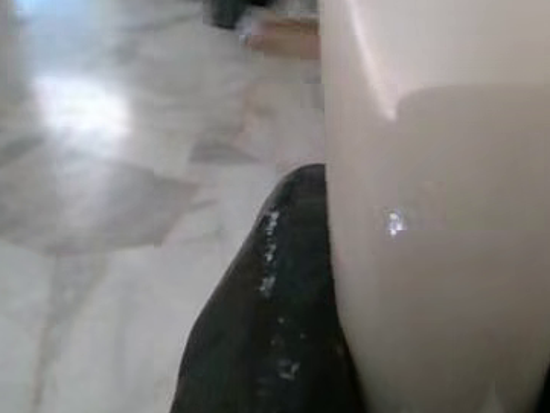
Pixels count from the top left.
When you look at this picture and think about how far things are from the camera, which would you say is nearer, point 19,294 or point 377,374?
Point 377,374

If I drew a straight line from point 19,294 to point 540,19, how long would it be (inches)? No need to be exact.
43 inches

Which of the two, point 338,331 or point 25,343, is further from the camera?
Point 25,343

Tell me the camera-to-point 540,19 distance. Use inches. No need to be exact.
3 inches

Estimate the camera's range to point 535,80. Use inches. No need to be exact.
3 inches

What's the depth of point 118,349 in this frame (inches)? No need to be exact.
38 inches

